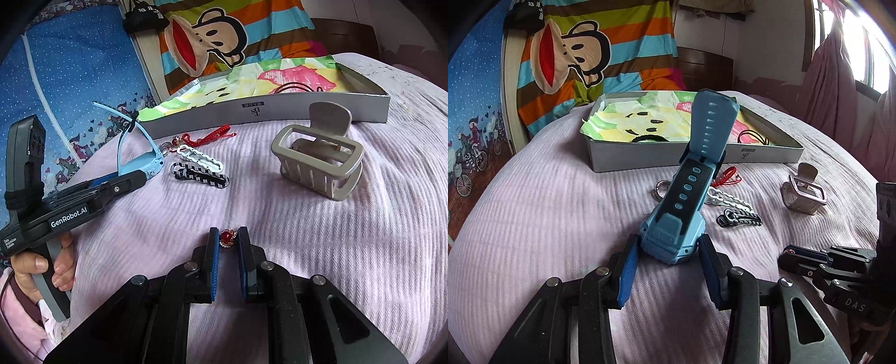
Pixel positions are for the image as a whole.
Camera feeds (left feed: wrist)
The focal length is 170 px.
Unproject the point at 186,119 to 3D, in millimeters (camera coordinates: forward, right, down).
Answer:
(199, -48, -87)

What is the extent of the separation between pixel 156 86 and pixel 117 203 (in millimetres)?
1363

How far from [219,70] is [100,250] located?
1.327 metres

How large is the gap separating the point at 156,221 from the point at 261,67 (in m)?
0.378

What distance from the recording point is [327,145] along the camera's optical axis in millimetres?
105

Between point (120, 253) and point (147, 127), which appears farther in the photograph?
point (147, 127)

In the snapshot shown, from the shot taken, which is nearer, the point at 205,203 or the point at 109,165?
the point at 205,203

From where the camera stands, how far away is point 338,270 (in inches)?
2.70

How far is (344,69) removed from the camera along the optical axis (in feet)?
0.688

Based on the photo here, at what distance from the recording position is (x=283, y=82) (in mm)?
270

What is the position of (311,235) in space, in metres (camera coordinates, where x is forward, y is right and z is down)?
(0.087, 0.050, 0.027)

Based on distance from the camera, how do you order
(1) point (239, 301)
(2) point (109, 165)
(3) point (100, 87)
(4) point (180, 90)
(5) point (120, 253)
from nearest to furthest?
(1) point (239, 301) < (5) point (120, 253) < (2) point (109, 165) < (4) point (180, 90) < (3) point (100, 87)

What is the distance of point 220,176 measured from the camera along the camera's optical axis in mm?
147

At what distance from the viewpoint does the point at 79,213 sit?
0.089m

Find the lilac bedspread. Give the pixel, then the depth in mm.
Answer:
(364, 252), 64 mm

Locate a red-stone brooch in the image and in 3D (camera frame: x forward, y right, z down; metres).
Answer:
[229,238], at (0.107, 0.003, 0.032)

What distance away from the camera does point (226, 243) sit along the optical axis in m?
0.105

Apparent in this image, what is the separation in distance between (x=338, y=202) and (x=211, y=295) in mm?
89

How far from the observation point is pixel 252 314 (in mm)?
71
